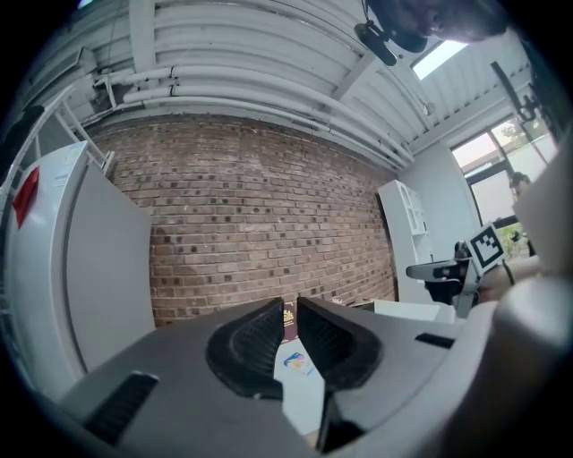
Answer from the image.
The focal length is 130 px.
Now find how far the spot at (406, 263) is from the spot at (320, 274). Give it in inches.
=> about 42.2 in
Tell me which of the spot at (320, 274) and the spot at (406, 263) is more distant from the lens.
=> the spot at (406, 263)
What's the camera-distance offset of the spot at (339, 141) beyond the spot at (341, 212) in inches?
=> about 12.6 in
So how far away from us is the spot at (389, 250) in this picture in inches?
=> about 53.8 in
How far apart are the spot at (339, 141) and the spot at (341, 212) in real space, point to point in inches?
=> about 41.1 in
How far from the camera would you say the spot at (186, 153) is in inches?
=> about 30.5 in
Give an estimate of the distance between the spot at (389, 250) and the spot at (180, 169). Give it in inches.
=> about 84.1 in
